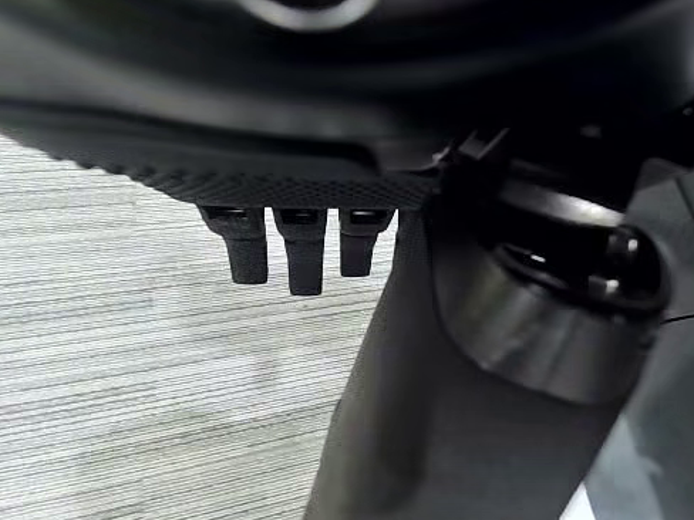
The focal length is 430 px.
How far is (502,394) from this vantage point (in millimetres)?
66

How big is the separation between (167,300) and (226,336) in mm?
80

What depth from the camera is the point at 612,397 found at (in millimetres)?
63

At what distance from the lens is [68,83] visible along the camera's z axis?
61mm

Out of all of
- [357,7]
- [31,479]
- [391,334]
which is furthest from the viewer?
[31,479]

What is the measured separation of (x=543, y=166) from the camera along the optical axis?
66 mm

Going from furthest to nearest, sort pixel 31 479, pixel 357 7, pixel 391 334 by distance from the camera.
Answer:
1. pixel 31 479
2. pixel 391 334
3. pixel 357 7

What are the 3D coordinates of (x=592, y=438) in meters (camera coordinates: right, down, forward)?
(0.039, 0.028, 0.066)

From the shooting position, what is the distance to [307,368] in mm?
506

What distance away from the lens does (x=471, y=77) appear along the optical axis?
0.195 feet

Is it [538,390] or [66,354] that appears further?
[66,354]

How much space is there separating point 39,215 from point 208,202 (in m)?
0.528

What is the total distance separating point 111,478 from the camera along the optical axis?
44.2 cm

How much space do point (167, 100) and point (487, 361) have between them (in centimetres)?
6.1

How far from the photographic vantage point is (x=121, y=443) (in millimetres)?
453

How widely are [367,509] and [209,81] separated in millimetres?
85

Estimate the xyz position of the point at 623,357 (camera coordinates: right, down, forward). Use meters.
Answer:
(0.040, 0.014, 0.061)

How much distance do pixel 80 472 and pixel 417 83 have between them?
1.721ft

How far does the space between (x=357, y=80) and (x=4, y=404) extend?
1.798 ft

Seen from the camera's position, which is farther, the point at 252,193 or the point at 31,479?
the point at 31,479

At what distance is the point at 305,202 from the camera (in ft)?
0.299

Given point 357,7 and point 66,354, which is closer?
point 357,7

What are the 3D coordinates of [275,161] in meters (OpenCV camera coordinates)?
(-0.012, -0.017, 0.073)
